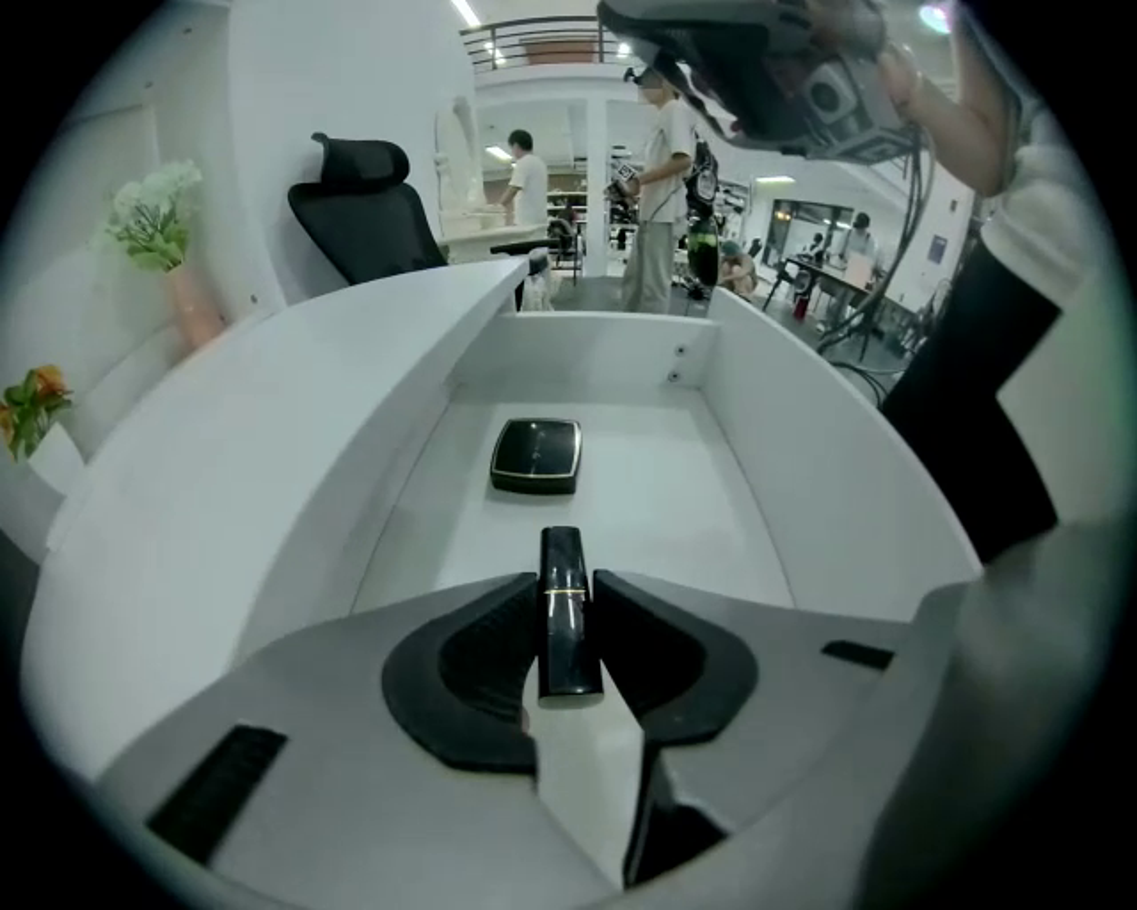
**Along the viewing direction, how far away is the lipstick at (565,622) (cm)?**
9.9

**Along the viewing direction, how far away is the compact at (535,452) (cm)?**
19.6

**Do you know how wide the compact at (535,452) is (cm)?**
6.5

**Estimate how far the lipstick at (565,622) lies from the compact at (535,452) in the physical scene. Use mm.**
122

